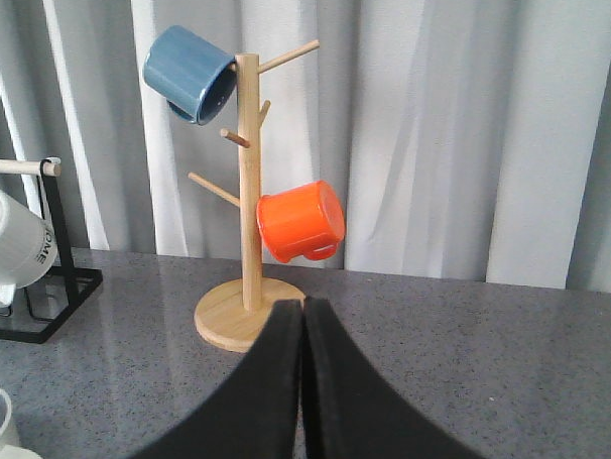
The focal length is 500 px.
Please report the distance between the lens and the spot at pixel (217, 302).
58.1 centimetres
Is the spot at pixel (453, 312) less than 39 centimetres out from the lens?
no
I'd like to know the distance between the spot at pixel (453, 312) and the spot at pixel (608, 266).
21.2 centimetres
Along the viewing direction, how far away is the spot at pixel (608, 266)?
62.8 centimetres
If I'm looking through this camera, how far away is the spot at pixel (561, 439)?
42.9 centimetres
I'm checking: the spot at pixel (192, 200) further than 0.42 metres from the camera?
yes
